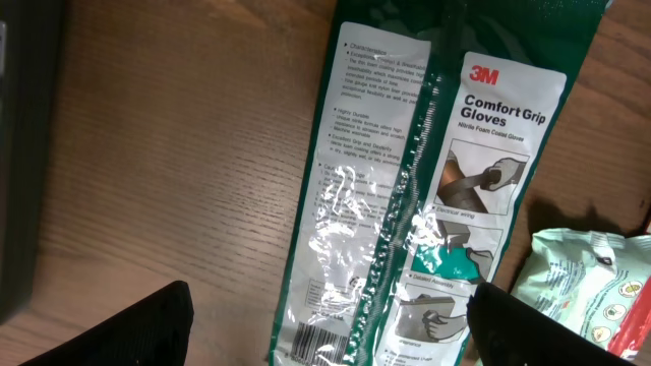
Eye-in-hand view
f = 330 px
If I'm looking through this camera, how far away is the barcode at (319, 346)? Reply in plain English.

Close to 9.0 inches.

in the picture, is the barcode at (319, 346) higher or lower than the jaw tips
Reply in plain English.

The barcode at (319, 346) is lower in the picture.

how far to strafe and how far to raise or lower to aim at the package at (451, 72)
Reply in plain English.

Move the gripper 2.6 inches right and 1.9 inches up.

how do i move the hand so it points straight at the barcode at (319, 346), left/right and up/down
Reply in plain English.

Needs 0.2 inches left and 5.1 inches down to point at the barcode at (319, 346).

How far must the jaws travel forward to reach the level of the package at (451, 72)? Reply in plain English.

4.5 inches more.

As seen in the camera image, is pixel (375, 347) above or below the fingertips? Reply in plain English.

Pixel (375, 347) appears below the fingertips in the camera image.

